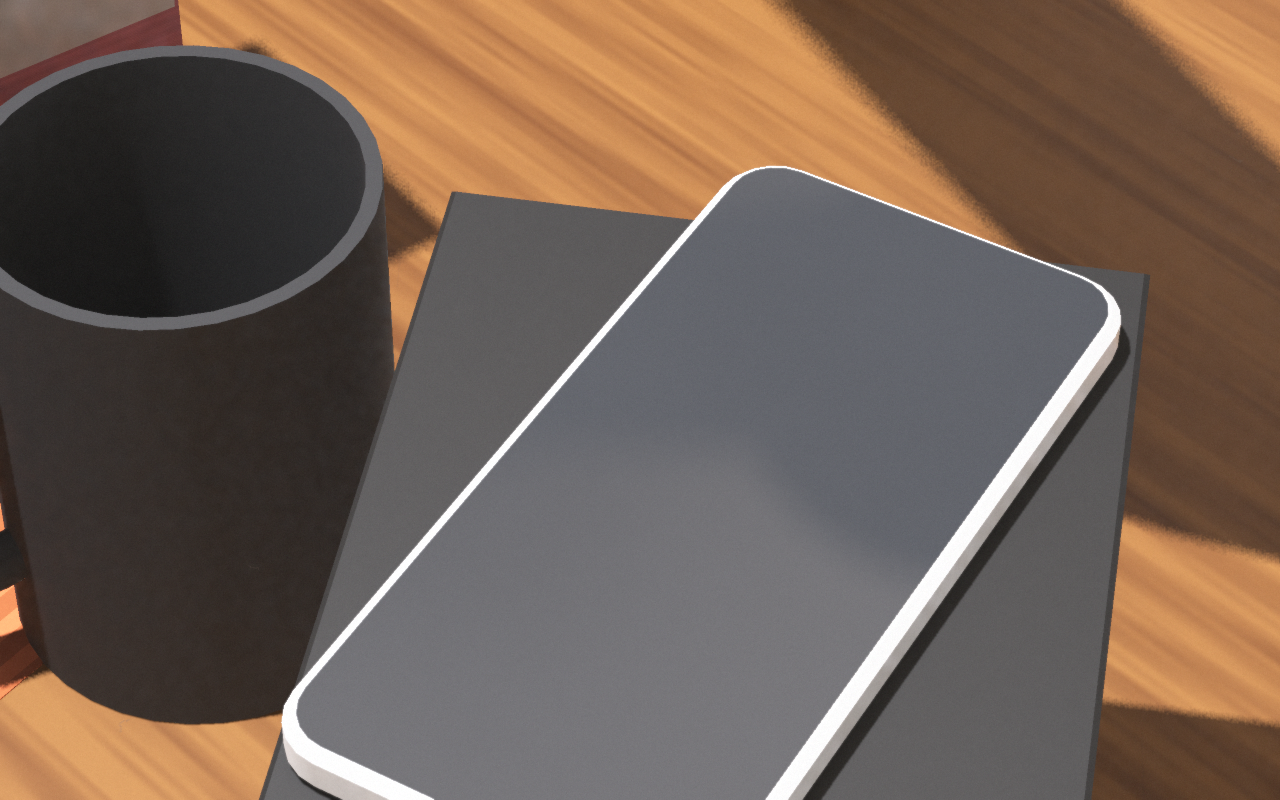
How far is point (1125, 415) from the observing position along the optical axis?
1.885 ft

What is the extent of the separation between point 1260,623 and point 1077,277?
143mm

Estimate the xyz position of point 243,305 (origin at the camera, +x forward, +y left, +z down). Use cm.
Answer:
(61.9, 6.6, -1.6)

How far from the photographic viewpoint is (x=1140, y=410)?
2.442 feet

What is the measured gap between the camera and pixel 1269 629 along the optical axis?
0.703 m

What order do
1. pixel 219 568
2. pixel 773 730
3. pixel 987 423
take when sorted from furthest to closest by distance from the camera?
pixel 219 568
pixel 987 423
pixel 773 730

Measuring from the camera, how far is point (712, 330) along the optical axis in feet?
1.889

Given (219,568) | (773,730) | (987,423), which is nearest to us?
(773,730)

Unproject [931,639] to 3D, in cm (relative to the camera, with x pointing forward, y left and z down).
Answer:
(54.2, -4.2, 3.5)

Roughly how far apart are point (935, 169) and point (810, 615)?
27.7 centimetres

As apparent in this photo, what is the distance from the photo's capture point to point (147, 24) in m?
0.702

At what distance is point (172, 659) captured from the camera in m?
0.672

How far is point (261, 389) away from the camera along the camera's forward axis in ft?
2.066

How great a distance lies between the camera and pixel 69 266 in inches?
27.06

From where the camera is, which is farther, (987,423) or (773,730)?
(987,423)

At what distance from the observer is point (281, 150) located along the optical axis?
2.214 feet

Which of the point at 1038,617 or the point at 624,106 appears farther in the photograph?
the point at 624,106

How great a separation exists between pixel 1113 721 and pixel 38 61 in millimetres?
234

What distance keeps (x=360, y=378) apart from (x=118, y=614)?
0.064 metres

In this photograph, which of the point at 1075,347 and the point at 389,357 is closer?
the point at 1075,347

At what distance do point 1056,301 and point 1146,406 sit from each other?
0.169 m

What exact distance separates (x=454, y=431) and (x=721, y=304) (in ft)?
0.153

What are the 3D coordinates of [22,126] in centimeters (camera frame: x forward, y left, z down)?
(65.8, 10.9, -4.8)
